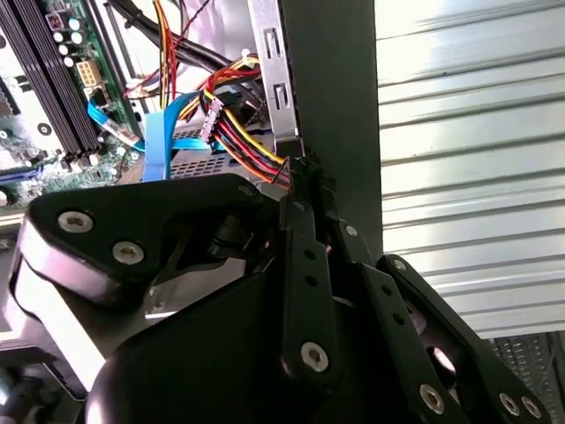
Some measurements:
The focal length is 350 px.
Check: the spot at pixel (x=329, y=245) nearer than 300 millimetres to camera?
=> yes
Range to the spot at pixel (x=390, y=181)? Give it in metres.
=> The spot at pixel (x=390, y=181) sits about 0.375 metres away.
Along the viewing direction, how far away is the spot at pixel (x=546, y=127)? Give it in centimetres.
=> Maybe 34.2 centimetres.
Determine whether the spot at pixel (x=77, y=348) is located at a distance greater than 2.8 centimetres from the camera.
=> yes
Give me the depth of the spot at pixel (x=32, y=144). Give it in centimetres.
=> Maybe 33.4 centimetres.
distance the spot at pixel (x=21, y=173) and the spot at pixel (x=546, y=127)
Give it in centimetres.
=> Approximately 52.4 centimetres.
